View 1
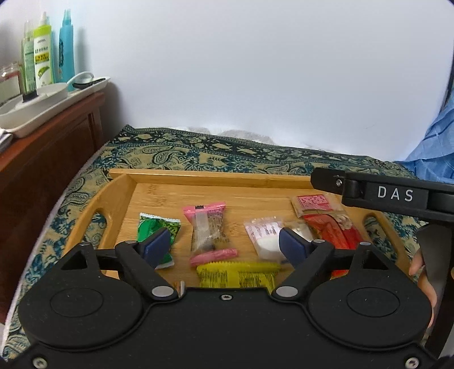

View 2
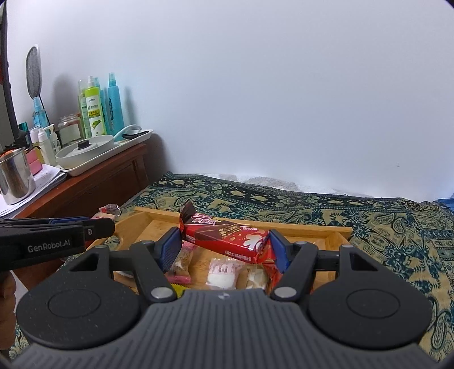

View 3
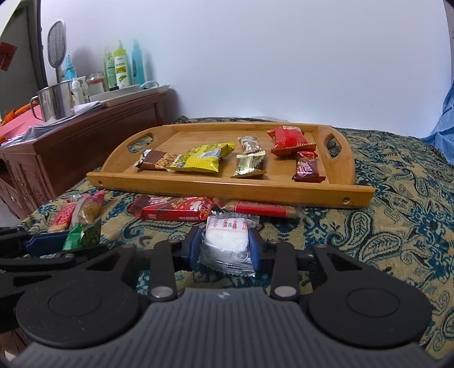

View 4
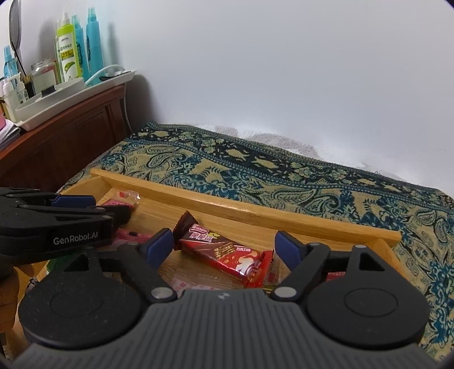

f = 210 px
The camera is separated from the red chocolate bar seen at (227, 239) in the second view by 130 millimetres.
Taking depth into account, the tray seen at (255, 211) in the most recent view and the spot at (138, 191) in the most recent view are 134 millimetres apart.
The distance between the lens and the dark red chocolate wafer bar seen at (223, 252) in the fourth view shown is 156 millimetres.
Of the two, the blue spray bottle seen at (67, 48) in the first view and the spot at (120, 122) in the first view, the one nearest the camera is the blue spray bottle seen at (67, 48) in the first view.
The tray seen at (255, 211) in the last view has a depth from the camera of 190 millimetres.
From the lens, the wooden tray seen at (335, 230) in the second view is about 274 millimetres away.
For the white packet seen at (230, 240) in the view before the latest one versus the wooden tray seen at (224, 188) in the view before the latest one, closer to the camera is the white packet.
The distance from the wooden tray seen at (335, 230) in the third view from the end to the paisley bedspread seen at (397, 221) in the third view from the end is 181 millimetres.
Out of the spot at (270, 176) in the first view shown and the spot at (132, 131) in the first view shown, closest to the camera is the spot at (270, 176) in the first view shown.
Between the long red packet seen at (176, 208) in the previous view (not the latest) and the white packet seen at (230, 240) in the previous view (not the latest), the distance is 88 millimetres.
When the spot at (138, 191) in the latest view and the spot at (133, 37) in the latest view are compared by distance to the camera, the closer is the spot at (138, 191) in the latest view.
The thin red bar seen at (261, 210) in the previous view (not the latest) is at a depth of 184 millimetres.
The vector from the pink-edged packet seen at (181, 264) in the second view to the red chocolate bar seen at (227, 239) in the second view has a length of 144 millimetres.
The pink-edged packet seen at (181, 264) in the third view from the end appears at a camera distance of 245 millimetres.
